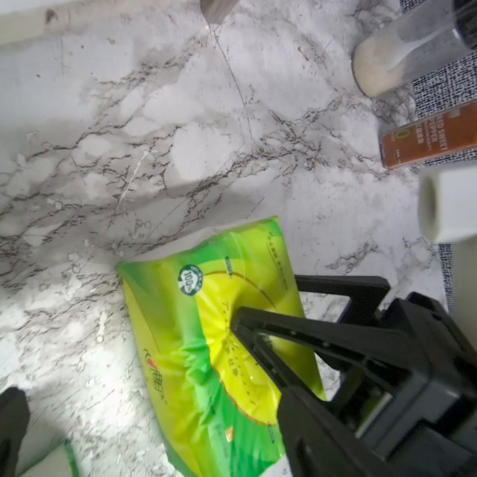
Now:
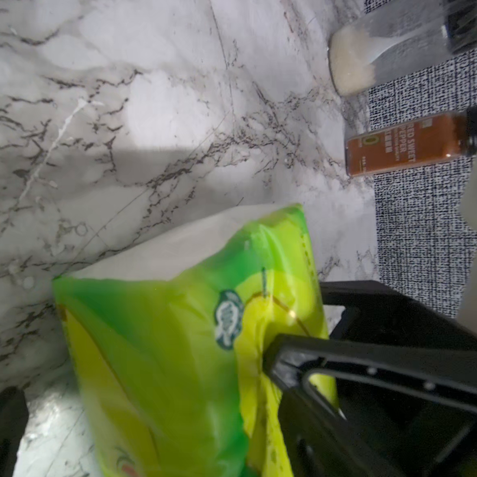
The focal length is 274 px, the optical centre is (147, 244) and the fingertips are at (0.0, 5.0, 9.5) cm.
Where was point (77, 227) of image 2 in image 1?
[145, 223]
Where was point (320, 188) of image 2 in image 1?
[348, 183]
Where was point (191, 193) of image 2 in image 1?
[219, 198]
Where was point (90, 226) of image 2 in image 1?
[152, 222]
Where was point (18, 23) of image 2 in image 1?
[112, 119]
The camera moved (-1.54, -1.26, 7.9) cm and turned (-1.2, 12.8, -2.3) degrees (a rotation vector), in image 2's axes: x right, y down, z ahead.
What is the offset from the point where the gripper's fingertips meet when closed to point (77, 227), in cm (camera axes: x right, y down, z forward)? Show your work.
Match in image 1: (145, 223)
Lens distortion: small, but non-square pixels can throw off triangulation
Depth ~ 11.2 cm
Right of the camera = (x - centre x) * depth / focal length = (77 - 147) * 11.2 / 274 = -2.9 cm
Down from the camera = (y - centre y) * depth / focal length = (227 - 244) * 11.2 / 274 = -0.7 cm
From the fingertips = (right, down, depth) - fingertips = (-2.9, -0.7, 11.2) - (0.0, 5.0, 9.5) = (-2.9, -5.7, 1.7) cm
Is that point where the fingertips would close? no
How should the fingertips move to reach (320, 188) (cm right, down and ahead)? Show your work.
Match in image 1: (348, 183)
Lens distortion: small
Corrected for the turn = (348, 183) rotated by (1.2, -12.8, 2.3) degrees = (269, 191)
Parallax in x = 269 - 320 = -51 px
Pixels from centre = 269 - 147 = 122 px
Depth = (focal length * move right - pixels from centre * move ahead) / parallax = (274 * (-1.54) - 122 * 7.9) / (-51) = (-421.96 - 963.8) / (-51) = -1385.76 / (-51) = 27.2 cm
Right of the camera ~ 17.2 cm
Down from the camera ~ -5.3 cm
From the fingertips = (right, down, depth) - fingertips = (17.2, -5.3, 27.2) - (0.0, 5.0, 9.5) = (17.2, -10.3, 17.7) cm
Is that point where the fingertips would close? no
